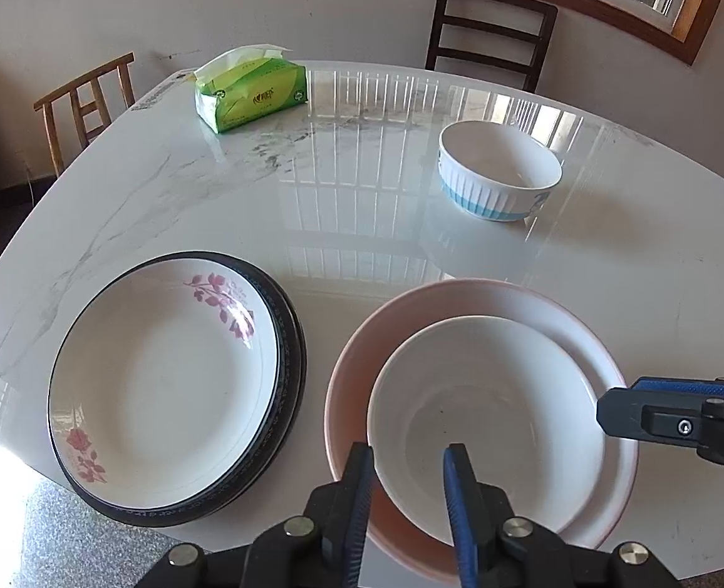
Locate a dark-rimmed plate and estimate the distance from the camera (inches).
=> (287, 356), 8.6 inches
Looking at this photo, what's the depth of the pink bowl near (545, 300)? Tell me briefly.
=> 7.4 inches.
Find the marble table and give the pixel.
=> (652, 268)
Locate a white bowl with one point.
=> (494, 407)
